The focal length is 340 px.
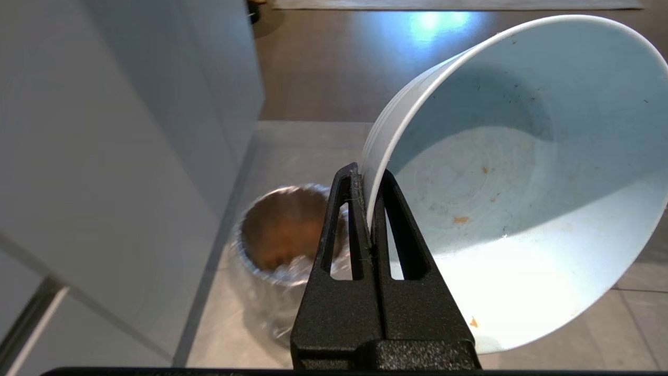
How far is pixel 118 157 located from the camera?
43.9cm

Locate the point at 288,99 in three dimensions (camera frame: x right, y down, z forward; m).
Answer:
(-0.169, -0.326, 1.259)

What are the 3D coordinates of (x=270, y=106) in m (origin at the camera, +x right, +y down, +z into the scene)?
(-0.230, -0.293, 1.231)

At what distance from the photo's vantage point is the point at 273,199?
606 mm

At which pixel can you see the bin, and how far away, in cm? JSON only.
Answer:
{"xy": [283, 230], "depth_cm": 63.4}

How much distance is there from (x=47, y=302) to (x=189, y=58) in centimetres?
43.7

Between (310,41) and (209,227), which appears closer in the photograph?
(209,227)

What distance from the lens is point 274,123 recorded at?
1.16 meters

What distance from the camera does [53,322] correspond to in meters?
0.35

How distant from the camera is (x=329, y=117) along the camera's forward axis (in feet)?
3.90

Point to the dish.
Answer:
(522,183)

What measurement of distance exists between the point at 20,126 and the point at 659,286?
1159 millimetres

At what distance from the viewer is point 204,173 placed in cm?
67.7

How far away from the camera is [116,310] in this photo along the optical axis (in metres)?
0.44

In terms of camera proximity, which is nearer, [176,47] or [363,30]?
[176,47]

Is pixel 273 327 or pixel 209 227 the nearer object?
pixel 273 327

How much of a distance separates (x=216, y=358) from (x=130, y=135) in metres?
0.47

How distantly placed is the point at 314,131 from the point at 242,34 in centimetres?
38.1

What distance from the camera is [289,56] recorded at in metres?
1.47
